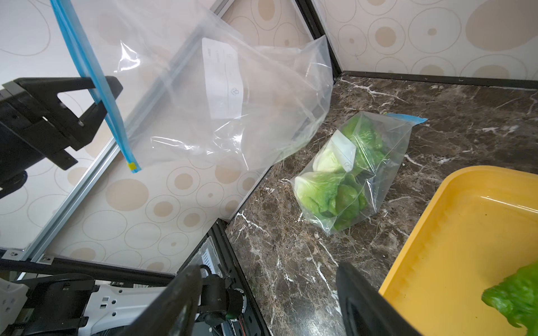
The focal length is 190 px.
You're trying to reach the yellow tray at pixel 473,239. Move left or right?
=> right
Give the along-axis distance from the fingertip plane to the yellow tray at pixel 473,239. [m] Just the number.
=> 0.167
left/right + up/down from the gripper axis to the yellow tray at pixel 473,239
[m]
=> right 0.337; down 0.151
